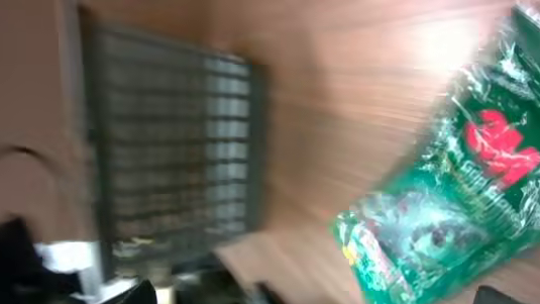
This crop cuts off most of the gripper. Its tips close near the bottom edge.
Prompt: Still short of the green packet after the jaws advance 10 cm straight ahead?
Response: yes

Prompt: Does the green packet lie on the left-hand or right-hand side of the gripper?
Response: Confirmed: right.

